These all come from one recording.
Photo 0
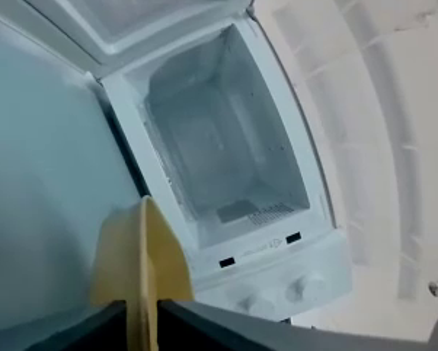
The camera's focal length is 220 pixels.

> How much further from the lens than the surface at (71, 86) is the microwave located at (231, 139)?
34 cm
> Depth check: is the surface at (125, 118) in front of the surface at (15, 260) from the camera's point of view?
no
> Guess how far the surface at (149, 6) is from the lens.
20 cm
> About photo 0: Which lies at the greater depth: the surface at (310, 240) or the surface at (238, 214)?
the surface at (238, 214)
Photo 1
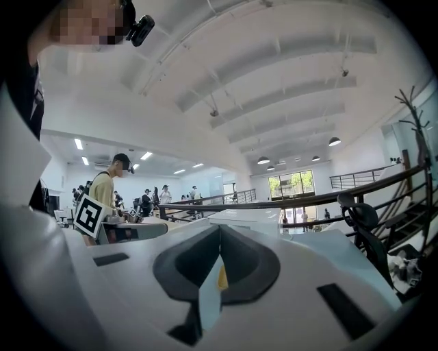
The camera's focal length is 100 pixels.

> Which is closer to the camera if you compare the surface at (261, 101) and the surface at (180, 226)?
the surface at (180, 226)
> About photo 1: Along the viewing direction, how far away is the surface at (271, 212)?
58 cm
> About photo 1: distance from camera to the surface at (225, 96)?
251 cm
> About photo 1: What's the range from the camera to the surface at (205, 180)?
548 cm
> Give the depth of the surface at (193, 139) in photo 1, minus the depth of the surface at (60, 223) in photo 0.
290 cm
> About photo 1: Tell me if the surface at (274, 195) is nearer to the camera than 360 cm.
no
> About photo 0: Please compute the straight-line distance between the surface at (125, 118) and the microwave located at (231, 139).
31 cm
